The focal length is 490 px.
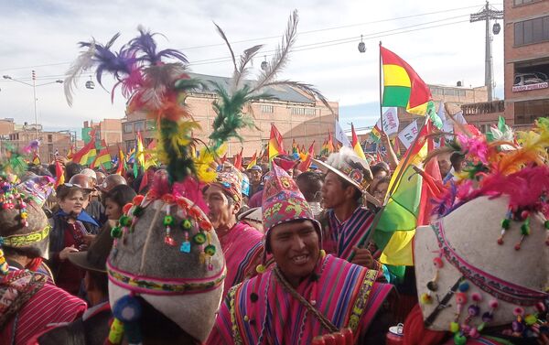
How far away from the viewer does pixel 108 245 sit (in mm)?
2451

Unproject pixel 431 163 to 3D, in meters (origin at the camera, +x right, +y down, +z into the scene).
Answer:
(1.45, -0.08, 4.56)

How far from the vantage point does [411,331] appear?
2.09 meters

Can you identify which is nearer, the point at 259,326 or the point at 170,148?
the point at 170,148

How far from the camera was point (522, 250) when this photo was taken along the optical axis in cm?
184

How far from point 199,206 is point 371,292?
103 centimetres

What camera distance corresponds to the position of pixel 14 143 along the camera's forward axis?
16.4 feet

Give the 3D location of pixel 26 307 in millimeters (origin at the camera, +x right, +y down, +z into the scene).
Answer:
(-1252, 678, 2486)

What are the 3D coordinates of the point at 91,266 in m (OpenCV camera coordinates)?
(-0.89, 0.46, 2.40)

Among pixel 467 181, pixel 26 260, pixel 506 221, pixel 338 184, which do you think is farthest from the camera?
pixel 338 184

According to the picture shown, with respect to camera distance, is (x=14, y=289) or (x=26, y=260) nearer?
(x=14, y=289)

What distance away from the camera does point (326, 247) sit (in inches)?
158

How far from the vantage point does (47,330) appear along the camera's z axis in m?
2.21

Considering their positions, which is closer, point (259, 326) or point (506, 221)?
point (506, 221)

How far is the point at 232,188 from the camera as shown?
425 centimetres

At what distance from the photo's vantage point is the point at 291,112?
57.0 meters

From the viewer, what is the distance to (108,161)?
605 inches

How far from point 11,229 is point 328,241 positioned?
2.32 m

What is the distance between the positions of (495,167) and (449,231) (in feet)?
1.26

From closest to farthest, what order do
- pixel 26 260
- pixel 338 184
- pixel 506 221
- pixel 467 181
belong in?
pixel 506 221, pixel 467 181, pixel 26 260, pixel 338 184

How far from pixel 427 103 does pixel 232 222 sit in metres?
3.95

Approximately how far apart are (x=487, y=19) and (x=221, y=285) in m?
61.0

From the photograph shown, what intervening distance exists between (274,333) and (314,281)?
1.11ft
